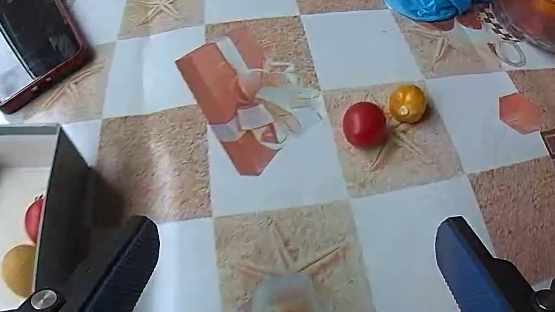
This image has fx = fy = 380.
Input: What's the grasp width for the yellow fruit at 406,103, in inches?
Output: approx. 0.9 in
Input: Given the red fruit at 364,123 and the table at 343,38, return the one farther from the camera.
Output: the table
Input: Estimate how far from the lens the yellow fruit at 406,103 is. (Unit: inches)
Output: approx. 7.5 in
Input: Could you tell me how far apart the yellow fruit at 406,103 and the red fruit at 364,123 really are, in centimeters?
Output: approx. 2.8 cm
